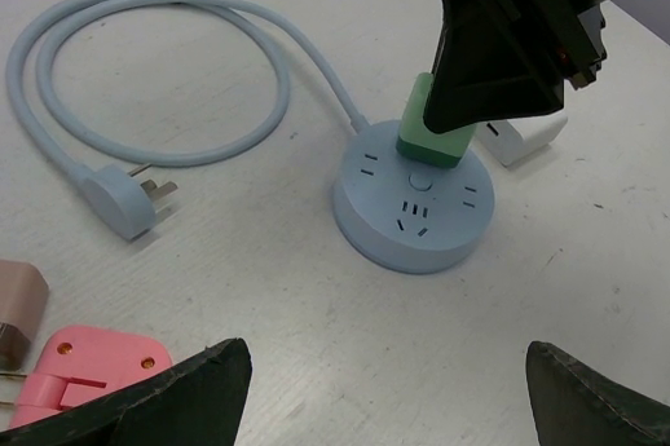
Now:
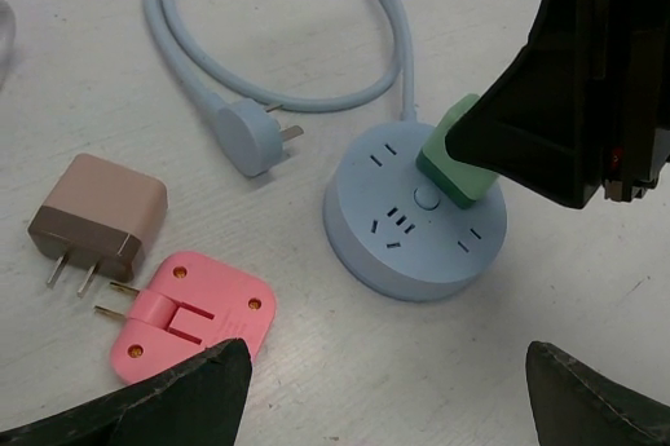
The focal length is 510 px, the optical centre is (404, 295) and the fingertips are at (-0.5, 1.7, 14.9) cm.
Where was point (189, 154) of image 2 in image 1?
[66, 230]
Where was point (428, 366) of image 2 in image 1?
[344, 385]
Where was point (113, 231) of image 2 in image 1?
out of view
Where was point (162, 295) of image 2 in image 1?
[50, 375]
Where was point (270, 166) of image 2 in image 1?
[152, 225]
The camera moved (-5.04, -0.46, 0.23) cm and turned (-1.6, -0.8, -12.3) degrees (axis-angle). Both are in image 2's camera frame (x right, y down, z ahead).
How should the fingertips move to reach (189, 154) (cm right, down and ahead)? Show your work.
Match in image 1: (66, 230)
Lens distortion: small
With the camera's turn undone = (66, 230) rotated by (1.6, 0.8, 12.3) degrees = (97, 147)
Shift in x = 97 - 189 = -92 px
Pixels from centre = 97 - 404 = -307 px
Depth = (focal length × move right - pixels from centre × move ahead) / shift = (510 × (-5.04) - (-307) × 0.23) / (-92) = (-2570.4 - (-70.61)) / (-92) = -2499.79 / (-92) = 27.2 cm
Right of the camera ≈ -11.6 cm
Down from the camera ≈ -7.6 cm
Offset = (right, down, depth) - fingertips = (-11.6, -7.6, 27.2) - (-0.5, 1.7, 14.9) = (-11.1, -9.3, 12.3) cm
Is that point where the fingertips would close? no
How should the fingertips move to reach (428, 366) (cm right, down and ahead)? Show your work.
Match in image 1: (344, 385)
Lens distortion: small
With the camera's turn undone = (344, 385) rotated by (1.6, 0.8, 12.3) degrees = (335, 356)
Shift in x = 335 - 428 = -93 px
Pixels from centre = 335 - 404 = -69 px
Depth = (focal length × move right - pixels from centre × move ahead) / shift = (510 × (-5.04) - (-69) × 0.23) / (-93) = (-2570.4 - (-15.87)) / (-93) = -2554.53 / (-93) = 27.5 cm
Right of the camera = (x - centre x) × depth / focal length = (428 - 404) × 27.5 / 510 = 1.3 cm
Down from the camera = (y - centre y) × depth / focal length = (366 - 295) × 27.5 / 510 = 3.8 cm
Offset = (right, down, depth) - fingertips = (1.3, 3.8, 27.5) - (-0.5, 1.7, 14.9) = (1.8, 2.1, 12.6) cm
Is that point where the fingertips would close? no
